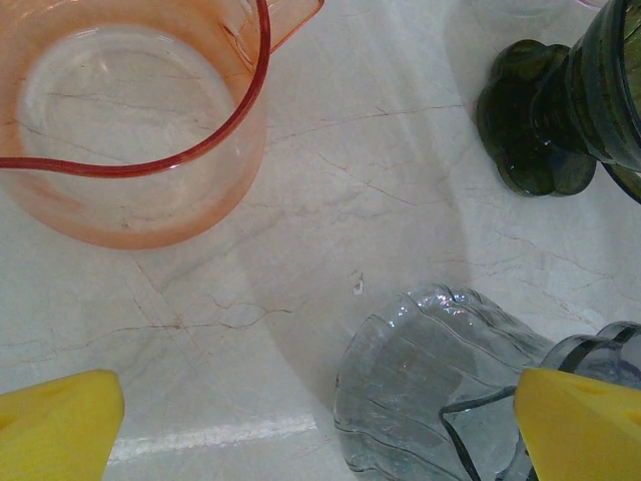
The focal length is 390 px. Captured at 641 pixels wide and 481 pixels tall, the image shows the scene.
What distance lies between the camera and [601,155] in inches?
7.23

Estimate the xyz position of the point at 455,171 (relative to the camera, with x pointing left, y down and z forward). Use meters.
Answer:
(-0.080, -0.040, 0.222)

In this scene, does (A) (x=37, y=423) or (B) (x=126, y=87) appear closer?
(A) (x=37, y=423)

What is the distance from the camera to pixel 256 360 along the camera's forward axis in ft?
0.60

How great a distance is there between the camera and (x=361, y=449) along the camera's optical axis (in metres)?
0.17

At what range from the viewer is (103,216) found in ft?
0.53

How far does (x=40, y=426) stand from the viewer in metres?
0.07

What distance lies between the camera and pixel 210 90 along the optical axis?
177mm

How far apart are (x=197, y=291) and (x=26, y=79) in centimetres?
10.7

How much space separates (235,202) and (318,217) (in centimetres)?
4.1

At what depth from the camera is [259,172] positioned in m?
0.18

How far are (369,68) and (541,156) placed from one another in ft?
0.37

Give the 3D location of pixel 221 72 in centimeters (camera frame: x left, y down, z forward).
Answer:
(4.2, -7.6, 17.7)

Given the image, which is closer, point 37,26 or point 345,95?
point 37,26

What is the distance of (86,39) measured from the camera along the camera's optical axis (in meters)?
0.16

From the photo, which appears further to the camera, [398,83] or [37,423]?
[398,83]

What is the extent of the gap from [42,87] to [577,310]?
314mm
